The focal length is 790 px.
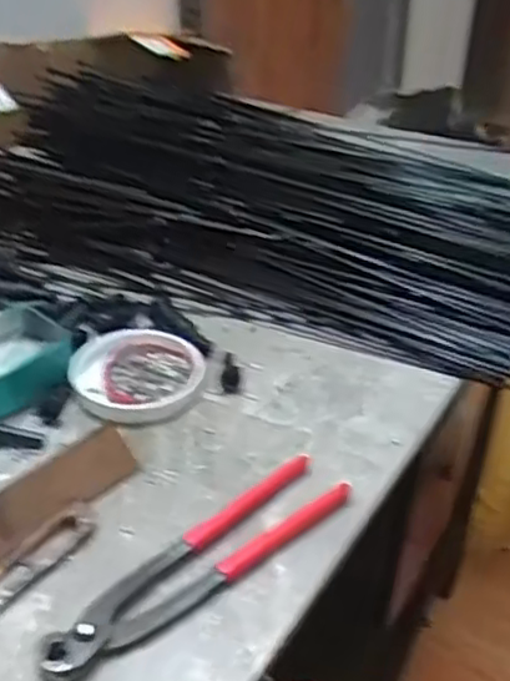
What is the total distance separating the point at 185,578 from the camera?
416 millimetres

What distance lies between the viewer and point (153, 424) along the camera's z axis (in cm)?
53.3

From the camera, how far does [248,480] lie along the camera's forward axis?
49.1cm

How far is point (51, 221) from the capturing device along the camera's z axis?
2.443ft

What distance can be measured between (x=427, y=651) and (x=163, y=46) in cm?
100.6

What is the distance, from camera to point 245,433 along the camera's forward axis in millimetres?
523

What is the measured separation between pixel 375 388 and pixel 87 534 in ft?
0.761

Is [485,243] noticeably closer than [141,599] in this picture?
No

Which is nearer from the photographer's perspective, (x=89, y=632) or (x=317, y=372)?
(x=89, y=632)

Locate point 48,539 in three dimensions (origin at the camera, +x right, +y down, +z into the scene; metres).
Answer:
(-0.119, 0.114, 0.442)

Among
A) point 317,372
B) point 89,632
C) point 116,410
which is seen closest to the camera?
point 89,632

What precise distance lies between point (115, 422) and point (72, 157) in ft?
1.113

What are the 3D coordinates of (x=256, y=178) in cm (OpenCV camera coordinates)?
(0.1, -14.3, 70.9)

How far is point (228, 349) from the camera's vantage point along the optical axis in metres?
0.596

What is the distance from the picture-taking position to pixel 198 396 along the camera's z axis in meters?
0.546

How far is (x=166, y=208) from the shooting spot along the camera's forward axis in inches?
28.30

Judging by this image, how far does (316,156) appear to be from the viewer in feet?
2.380

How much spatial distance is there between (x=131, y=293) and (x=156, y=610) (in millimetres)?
328

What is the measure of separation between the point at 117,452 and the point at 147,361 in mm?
99

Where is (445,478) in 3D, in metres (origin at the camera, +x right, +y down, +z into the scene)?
(0.309, 0.223, 1.274)

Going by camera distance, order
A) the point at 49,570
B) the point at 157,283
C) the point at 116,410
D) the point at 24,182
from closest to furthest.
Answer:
the point at 49,570, the point at 116,410, the point at 157,283, the point at 24,182

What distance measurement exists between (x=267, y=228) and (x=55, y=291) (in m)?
0.190

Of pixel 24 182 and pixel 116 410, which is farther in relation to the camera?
pixel 24 182
